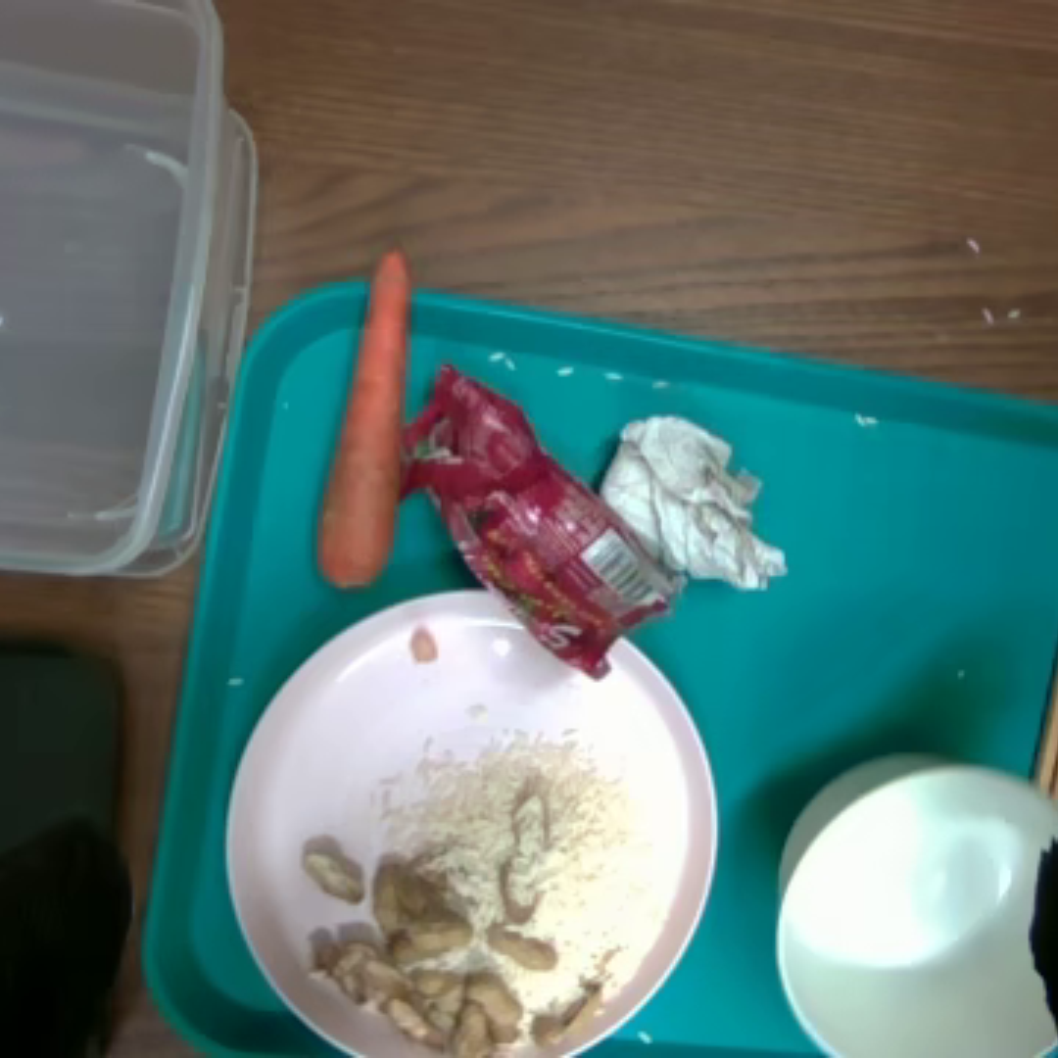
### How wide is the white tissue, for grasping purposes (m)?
0.043

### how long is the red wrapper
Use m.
0.115

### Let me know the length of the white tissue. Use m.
0.078

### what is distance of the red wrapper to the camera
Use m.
0.373

